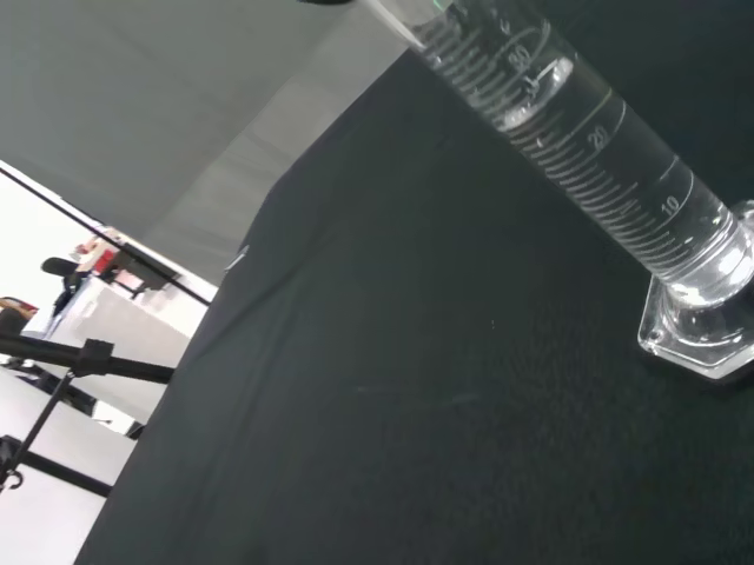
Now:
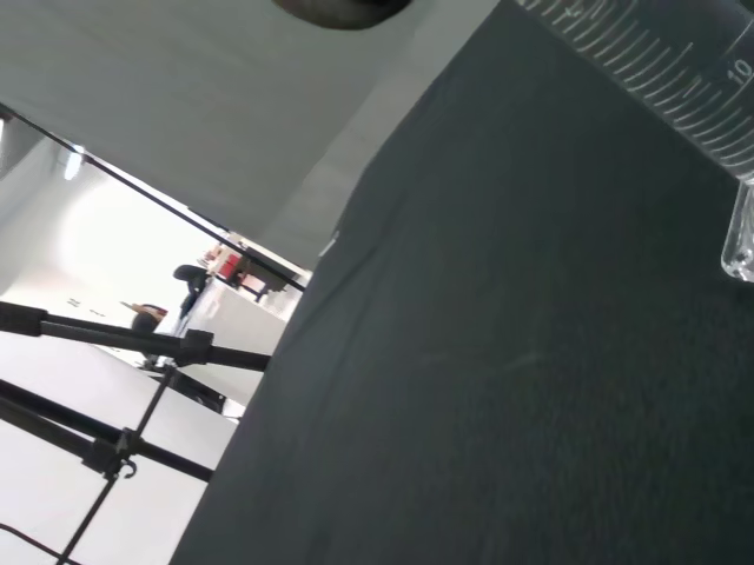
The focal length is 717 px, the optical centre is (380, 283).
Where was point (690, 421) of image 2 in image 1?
[613, 469]
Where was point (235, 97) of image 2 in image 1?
[128, 91]
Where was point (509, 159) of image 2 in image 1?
[435, 206]
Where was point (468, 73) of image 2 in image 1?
[385, 109]
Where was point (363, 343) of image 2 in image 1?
[286, 366]
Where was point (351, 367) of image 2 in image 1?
[274, 390]
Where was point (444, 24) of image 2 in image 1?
[349, 43]
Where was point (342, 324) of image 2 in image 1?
[259, 344]
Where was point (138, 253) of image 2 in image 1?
[1, 242]
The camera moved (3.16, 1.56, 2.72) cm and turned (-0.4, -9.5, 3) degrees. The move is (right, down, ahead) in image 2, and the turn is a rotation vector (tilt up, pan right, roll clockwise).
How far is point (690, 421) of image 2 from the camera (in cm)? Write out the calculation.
Same point in image 1: (613, 469)
Lens distortion: small
With the camera's turn undone = (613, 469) rotated by (0.4, 9.5, -3) degrees = (763, 460)
Shift in x = 763 - 690 = 73 px
Pixels from centre = 763 - 380 = 383 px
Depth = (focal length · move right - pixels from centre · move ahead) / shift = (717 · 3.16 - 383 · 2.72) / 73 = (2265.72 - 1041.76) / 73 = 1223.96 / 73 = 16.8 cm
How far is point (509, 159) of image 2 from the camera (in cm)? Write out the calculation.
Same point in image 1: (435, 206)
Lens distortion: small
With the camera's turn undone = (435, 206) rotated by (0.4, 9.5, -3) degrees = (553, 193)
Shift in x = 553 - 509 = 44 px
Pixels from centre = 553 - 380 = 173 px
Depth = (focal length · move right - pixels from centre · move ahead) / shift = (717 · 3.16 - 173 · 2.72) / 44 = (2265.72 - 470.56) / 44 = 1795.16 / 44 = 40.8 cm
